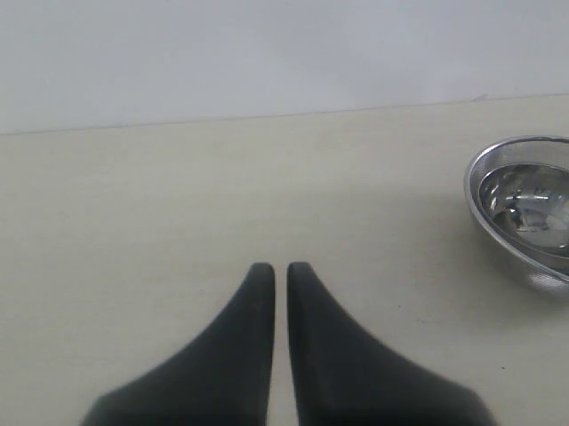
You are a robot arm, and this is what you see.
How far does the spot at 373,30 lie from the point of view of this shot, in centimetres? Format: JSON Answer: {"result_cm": 62.0}
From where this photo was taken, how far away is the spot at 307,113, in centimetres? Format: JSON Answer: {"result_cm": 70.9}
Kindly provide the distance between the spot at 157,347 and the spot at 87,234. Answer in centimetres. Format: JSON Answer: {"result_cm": 18.5}
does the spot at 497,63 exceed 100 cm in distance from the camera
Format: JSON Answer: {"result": false}
